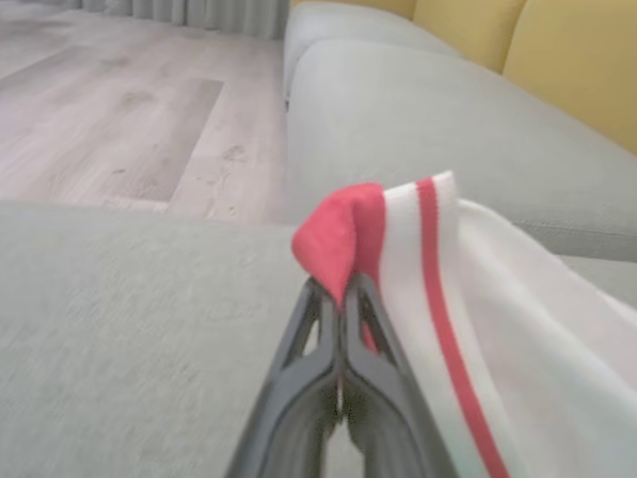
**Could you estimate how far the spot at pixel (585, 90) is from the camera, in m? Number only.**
1.11

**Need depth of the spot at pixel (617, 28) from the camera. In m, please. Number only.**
1.03

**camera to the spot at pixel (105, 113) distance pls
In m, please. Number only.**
1.66

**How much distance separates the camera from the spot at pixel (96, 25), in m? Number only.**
2.93

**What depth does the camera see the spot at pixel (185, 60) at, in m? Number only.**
2.49

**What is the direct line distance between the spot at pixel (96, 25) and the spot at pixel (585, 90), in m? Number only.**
2.71

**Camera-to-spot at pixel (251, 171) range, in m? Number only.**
1.44

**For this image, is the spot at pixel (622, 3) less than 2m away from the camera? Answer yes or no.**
yes

